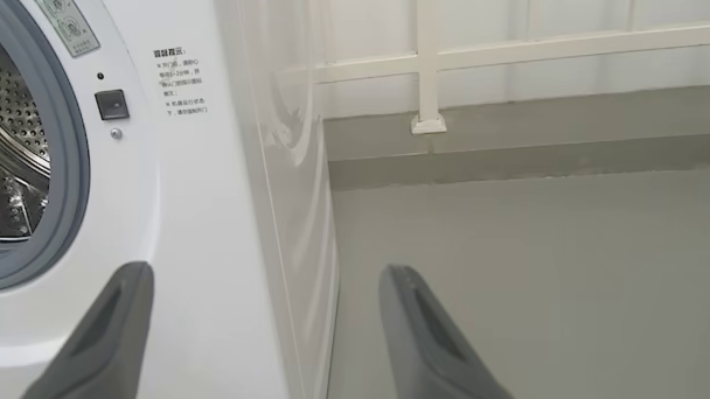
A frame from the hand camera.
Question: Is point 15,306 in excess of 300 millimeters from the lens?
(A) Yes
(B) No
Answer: A

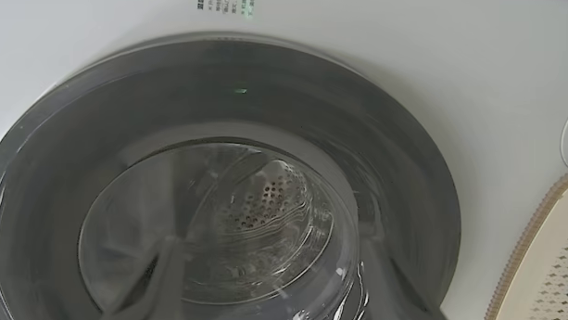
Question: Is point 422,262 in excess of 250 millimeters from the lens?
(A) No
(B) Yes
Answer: B

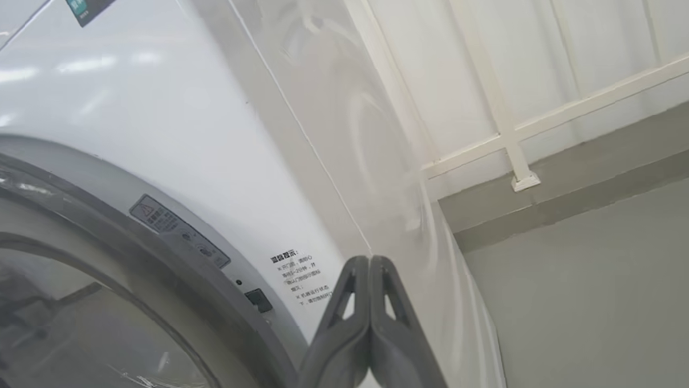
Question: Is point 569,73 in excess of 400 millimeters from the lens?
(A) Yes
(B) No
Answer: A

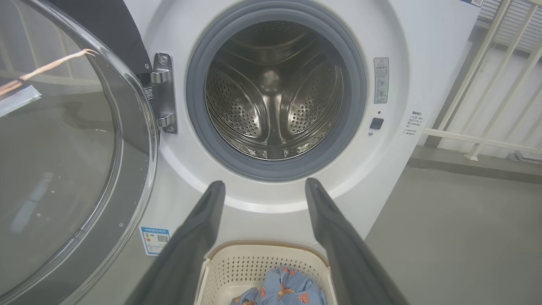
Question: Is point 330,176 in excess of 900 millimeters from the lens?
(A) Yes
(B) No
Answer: B

